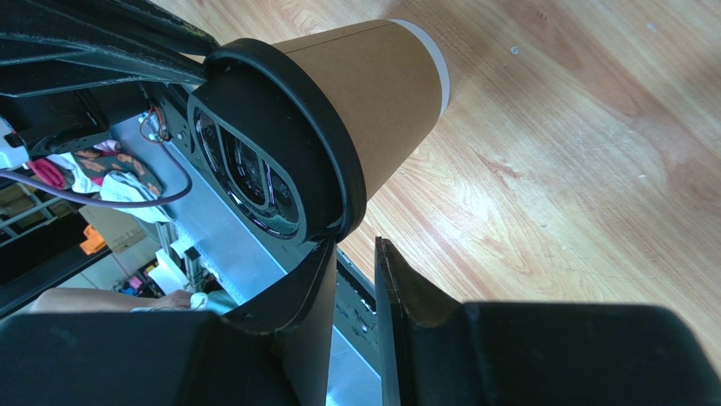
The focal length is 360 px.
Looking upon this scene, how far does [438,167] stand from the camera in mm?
215

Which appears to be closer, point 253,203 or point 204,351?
point 204,351

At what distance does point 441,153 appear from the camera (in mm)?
208

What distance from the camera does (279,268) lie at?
0.512 meters

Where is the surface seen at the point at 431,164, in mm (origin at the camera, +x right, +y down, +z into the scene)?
(45, -22, 218)

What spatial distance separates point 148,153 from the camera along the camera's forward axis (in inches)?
25.42

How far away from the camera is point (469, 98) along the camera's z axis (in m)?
0.177

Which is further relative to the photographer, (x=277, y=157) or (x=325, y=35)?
(x=325, y=35)

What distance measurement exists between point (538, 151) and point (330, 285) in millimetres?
119

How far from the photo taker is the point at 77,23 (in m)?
0.105

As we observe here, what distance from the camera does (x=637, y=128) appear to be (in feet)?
0.450

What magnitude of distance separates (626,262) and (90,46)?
0.753ft

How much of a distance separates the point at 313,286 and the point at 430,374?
4.7cm

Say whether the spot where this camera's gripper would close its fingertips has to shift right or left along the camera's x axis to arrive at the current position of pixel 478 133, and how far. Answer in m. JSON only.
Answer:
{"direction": "right", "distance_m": 0.063}

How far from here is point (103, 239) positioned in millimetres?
3548

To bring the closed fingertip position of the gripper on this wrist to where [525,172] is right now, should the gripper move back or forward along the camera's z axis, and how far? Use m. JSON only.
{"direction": "forward", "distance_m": 0.030}

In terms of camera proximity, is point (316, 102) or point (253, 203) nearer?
point (316, 102)

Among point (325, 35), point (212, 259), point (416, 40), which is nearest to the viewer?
point (325, 35)

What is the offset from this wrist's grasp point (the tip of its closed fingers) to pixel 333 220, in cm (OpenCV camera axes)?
(-0.7, -1.0, -1.7)

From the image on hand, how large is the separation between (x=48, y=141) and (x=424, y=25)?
40.6cm

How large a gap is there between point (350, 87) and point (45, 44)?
0.097 metres

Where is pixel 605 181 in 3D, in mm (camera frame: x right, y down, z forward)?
(108, -9, 156)

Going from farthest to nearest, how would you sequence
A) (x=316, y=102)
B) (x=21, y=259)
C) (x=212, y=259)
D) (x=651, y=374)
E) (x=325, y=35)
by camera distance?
1. (x=21, y=259)
2. (x=212, y=259)
3. (x=325, y=35)
4. (x=316, y=102)
5. (x=651, y=374)

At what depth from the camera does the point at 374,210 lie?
0.284 metres

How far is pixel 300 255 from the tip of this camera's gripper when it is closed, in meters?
0.293

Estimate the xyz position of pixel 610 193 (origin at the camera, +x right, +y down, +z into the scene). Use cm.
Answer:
(11.1, -0.4, 15.7)

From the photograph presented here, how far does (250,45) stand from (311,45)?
0.022 m
